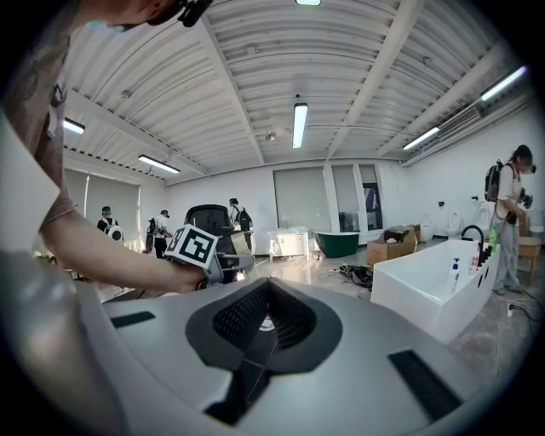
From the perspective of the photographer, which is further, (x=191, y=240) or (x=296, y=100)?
(x=296, y=100)

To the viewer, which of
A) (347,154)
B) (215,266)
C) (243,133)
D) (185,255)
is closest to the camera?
(185,255)

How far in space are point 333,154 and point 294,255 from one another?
10.079ft

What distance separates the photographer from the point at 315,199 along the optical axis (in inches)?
142.92

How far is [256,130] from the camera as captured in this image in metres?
2.288

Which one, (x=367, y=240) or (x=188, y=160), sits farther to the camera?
(x=367, y=240)

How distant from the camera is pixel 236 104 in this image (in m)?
1.434

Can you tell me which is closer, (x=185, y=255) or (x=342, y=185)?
(x=185, y=255)

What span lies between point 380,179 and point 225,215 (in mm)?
4679

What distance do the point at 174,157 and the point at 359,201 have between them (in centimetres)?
524.0

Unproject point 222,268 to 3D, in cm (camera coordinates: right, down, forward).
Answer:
(-10.6, 11.1, 25.1)

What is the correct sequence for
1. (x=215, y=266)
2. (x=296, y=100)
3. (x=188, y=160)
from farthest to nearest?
(x=188, y=160)
(x=296, y=100)
(x=215, y=266)

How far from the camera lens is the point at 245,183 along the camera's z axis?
377.9cm

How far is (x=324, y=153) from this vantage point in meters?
3.428

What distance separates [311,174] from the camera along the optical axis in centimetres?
366.8

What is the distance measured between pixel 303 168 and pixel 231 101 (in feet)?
8.814

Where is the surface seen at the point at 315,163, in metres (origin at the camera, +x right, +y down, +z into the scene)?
(1.286, -1.616, 3.623)

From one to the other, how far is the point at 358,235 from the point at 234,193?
368.7cm

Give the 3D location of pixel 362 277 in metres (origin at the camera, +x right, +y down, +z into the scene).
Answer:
(1.362, 0.928, 1.624)

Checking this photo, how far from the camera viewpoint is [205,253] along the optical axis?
0.725ft

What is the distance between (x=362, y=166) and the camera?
355.6cm

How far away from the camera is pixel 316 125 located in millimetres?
2089

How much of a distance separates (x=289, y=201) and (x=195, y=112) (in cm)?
303.1
